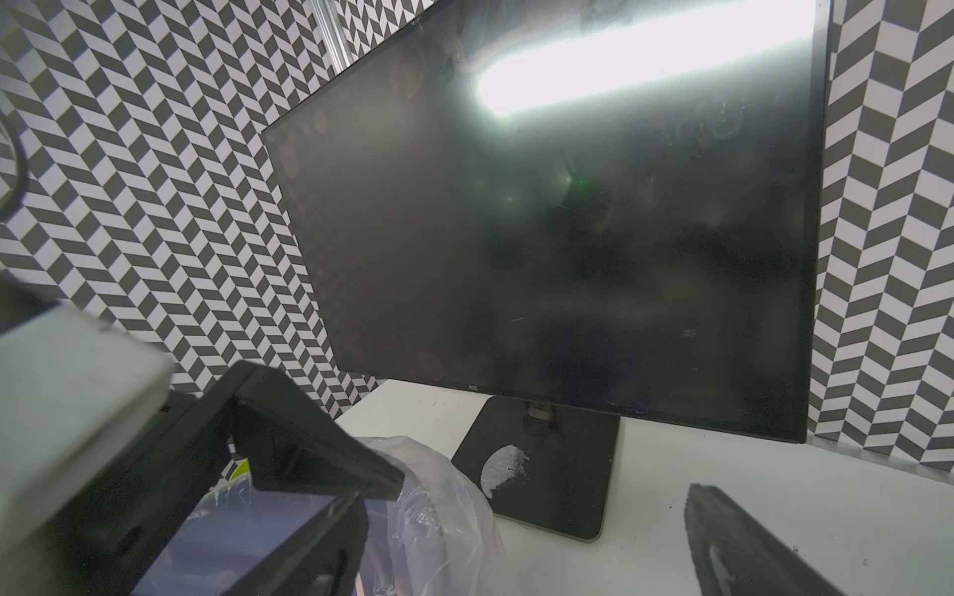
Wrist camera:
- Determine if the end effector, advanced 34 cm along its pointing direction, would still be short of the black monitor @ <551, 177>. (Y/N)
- N
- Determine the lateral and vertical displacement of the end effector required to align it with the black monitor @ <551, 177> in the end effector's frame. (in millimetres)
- 43 mm right, 55 mm up
